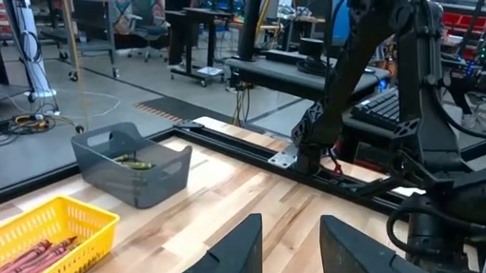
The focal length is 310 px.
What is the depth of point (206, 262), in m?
0.070
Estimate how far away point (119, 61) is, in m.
4.985
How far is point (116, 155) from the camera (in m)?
0.652
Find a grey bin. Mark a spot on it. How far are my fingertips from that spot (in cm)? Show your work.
Where the fingertips would meet: at (293, 227), depth ~ 11.0 cm
Grey bin: at (142, 186), depth ~ 51.1 cm
Forward = object depth - fingertip depth = 51.1 - 11.0 = 40.1 cm
Right of the fingertips ~ -21.3 cm
Down from the fingertips ~ 0.2 cm
Distance = sqrt(forward**2 + right**2 + down**2) = sqrt(40.1**2 + (-21.3)**2 + 0.2**2) = 45.4 cm
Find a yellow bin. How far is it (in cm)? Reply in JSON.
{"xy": [64, 219], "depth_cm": 45.5}
